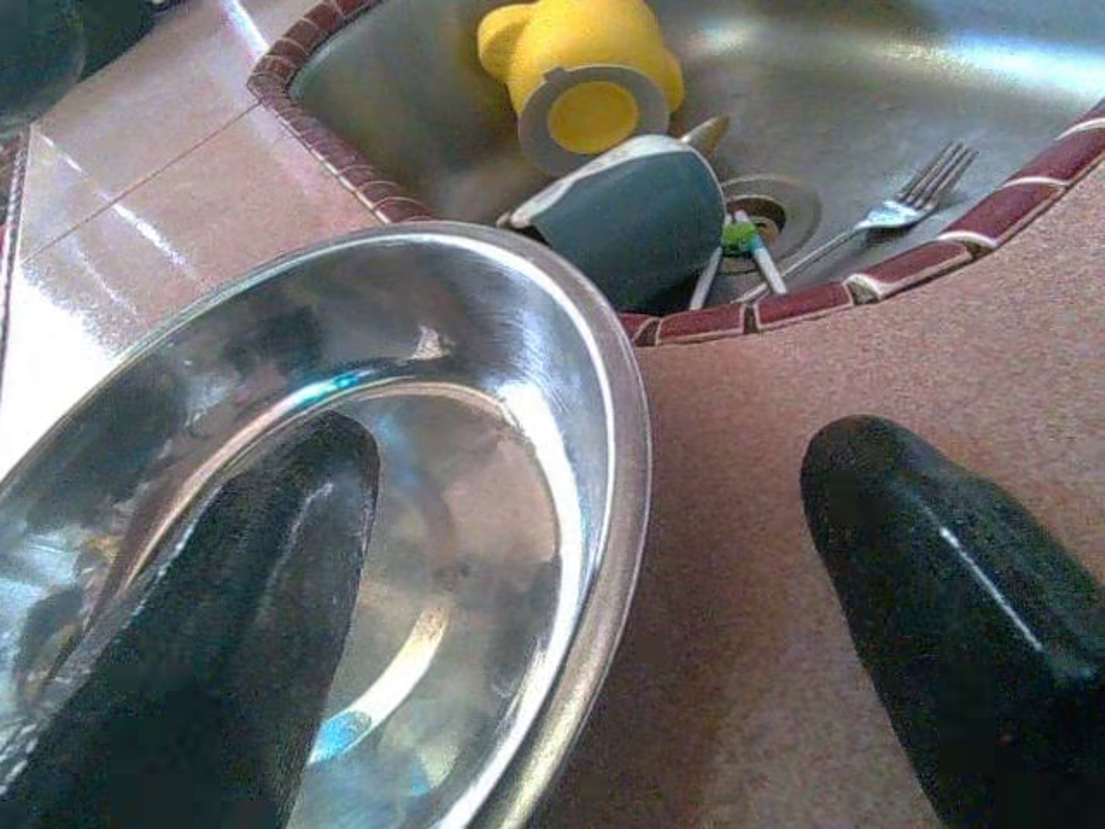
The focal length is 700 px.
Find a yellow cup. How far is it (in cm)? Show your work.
Location: (589, 69)
Endpoints: (511, 99), (661, 36)
Size in the image = sqrt((661 - 511)**2 + (99 - 36)**2) = 163 px
Real size ~ 9.6 cm
Depth = focal length * real size / size in the image = 700 * 9.6 / 163 = 41.2 cm
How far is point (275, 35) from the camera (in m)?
0.40
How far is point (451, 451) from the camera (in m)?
0.15
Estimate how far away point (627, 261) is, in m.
0.34
